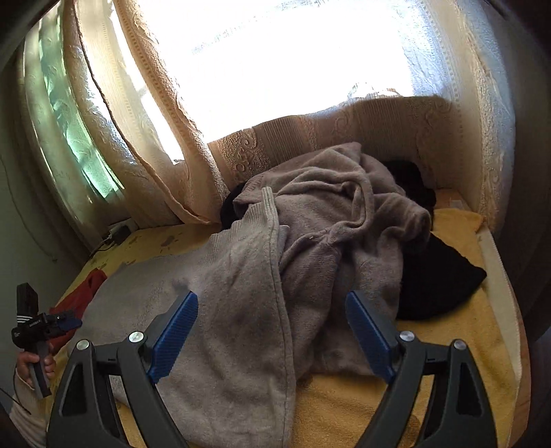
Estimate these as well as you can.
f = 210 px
Seen from the camera, point 408,94 lies at a depth of 217 mm.
From the viewpoint of this photo, point 314,322 is 158 mm away.
From the viewpoint of this photo, point 427,208 is 247 mm away.
Point 408,94 lies at a distance from point 208,166 of about 348 mm.
Along the camera's viewing axis, point 190,376 is 173 mm out.
From the lens, point 126,241 is about 624 mm away.
